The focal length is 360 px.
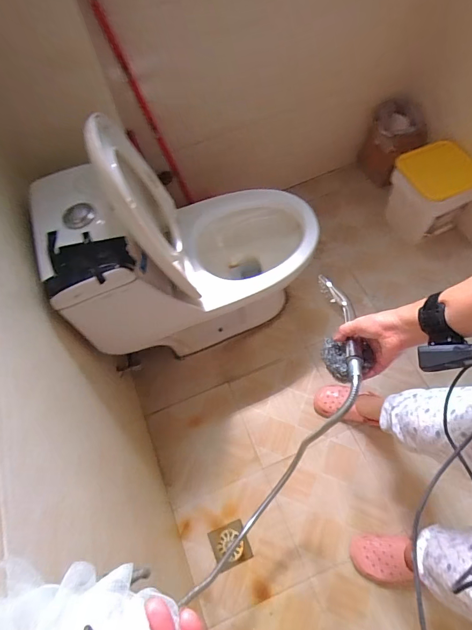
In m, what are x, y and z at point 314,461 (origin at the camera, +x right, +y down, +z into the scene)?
(0.235, 0.440, 1.097)

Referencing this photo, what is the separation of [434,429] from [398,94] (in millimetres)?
1248

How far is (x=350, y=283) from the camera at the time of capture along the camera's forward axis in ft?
4.609

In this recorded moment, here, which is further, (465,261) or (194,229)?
(465,261)

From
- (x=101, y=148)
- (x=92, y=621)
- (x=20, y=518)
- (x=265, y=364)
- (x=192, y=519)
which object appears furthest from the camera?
(x=265, y=364)

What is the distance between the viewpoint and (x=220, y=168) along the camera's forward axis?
1499 mm

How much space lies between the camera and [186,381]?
1.217 m

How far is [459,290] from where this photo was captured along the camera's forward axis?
44.5 centimetres

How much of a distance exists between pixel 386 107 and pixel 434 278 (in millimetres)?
657

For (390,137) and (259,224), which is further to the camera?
(390,137)

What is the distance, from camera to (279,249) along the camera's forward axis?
117.4 centimetres

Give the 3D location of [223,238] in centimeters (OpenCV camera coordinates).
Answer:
(-4.0, -24.1, 115.0)

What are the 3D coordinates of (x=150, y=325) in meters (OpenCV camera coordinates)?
(-0.212, 0.026, 0.910)

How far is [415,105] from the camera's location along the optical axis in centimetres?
124.7

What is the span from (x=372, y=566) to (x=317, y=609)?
18.3cm

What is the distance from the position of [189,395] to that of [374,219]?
39.17 inches

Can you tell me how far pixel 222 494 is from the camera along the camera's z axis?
3.578 feet

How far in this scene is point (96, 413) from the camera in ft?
2.897

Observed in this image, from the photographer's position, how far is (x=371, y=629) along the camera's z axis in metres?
0.885

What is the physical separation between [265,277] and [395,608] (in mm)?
902

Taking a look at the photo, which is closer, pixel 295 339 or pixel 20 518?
pixel 20 518

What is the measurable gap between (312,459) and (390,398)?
1.126ft

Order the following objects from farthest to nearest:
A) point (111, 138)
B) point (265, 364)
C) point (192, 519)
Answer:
1. point (265, 364)
2. point (192, 519)
3. point (111, 138)
